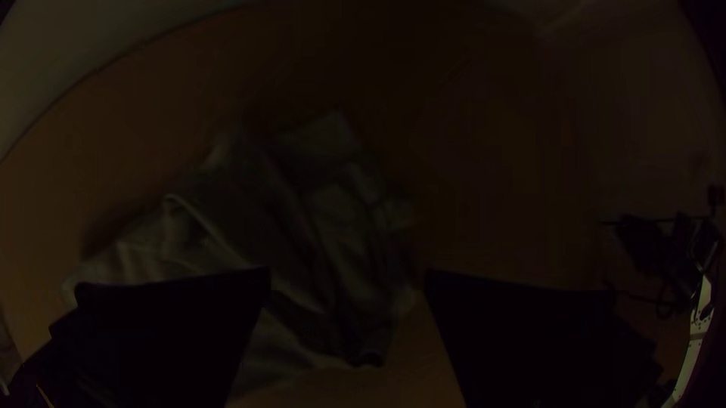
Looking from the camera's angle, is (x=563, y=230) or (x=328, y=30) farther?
(x=563, y=230)

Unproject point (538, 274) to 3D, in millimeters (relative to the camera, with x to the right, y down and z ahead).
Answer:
(321, 113, 340)

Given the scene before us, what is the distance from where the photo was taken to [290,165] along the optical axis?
23.3cm

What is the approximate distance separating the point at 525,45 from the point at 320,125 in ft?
1.811

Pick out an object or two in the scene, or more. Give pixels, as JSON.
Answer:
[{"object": "wrinkled t-shirt", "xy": [242, 205]}]

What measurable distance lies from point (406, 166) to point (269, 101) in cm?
16.0

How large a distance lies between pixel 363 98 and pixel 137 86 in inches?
10.45

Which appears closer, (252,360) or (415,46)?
(252,360)

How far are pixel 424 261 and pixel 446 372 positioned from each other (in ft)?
0.528

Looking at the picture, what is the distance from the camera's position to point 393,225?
0.839 feet

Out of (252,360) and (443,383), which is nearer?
(252,360)

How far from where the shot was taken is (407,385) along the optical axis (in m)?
0.254

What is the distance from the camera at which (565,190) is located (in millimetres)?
387

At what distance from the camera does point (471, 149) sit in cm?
30.8

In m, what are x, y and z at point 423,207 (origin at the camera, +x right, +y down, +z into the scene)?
(0.084, 0.000, 0.278)

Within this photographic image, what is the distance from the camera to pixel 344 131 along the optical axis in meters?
0.258

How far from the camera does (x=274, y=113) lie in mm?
242

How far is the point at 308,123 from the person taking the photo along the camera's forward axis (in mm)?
251
